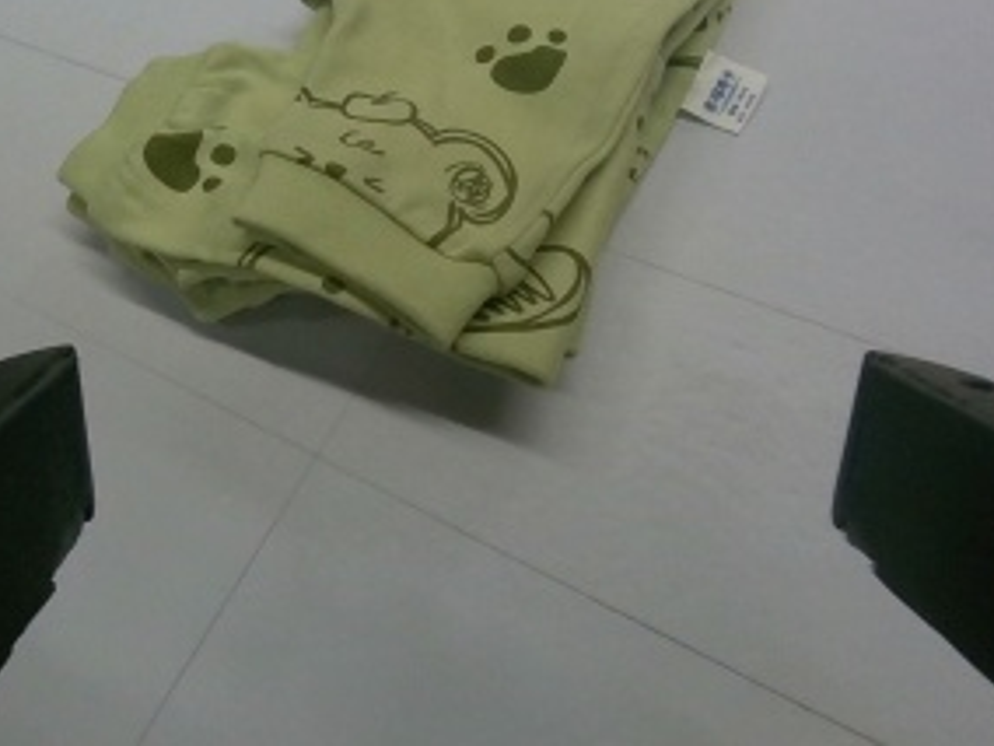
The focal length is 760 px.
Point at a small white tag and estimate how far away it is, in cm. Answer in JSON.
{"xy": [722, 92], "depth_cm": 24.2}
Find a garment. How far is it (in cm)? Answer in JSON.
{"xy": [435, 117], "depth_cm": 21.6}
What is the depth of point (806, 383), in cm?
19.3
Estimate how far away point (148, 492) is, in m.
0.20
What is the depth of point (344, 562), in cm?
18.4
